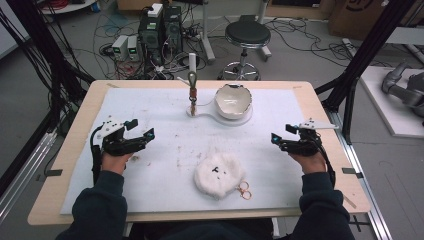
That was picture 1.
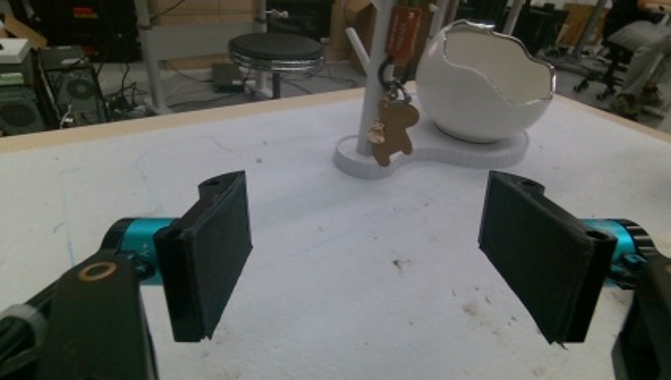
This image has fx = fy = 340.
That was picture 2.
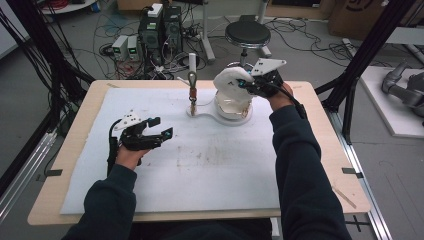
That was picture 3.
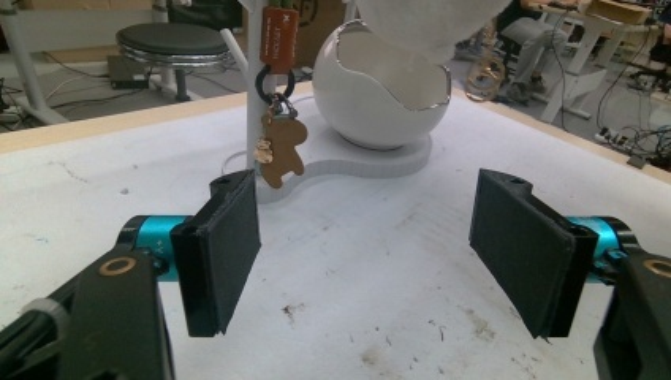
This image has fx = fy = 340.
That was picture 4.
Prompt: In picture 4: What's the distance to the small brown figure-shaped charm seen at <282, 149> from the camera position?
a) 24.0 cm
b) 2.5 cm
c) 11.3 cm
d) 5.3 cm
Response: a

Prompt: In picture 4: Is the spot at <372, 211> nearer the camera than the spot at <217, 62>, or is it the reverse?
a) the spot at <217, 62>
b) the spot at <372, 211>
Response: b

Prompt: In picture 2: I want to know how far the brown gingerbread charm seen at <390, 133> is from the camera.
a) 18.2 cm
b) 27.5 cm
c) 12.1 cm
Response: b

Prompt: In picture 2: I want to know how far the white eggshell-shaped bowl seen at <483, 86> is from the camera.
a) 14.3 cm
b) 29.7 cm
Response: b

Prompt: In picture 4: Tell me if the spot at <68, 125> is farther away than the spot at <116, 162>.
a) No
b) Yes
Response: b

